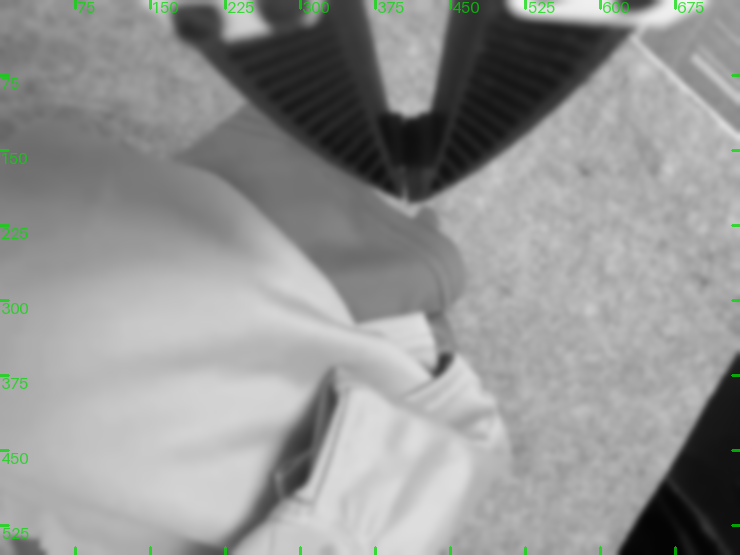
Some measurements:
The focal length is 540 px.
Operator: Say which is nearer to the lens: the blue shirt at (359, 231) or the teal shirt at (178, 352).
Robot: teal shirt
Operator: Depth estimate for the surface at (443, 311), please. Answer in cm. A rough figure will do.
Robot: 30
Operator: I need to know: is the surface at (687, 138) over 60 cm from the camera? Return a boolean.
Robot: False
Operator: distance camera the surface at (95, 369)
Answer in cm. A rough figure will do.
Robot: 18
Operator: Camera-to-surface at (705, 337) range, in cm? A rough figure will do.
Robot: 35
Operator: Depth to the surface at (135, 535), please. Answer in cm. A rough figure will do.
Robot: 19
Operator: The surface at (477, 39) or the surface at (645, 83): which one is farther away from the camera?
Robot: surface at (645, 83)
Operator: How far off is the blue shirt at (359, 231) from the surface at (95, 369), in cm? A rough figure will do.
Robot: 11
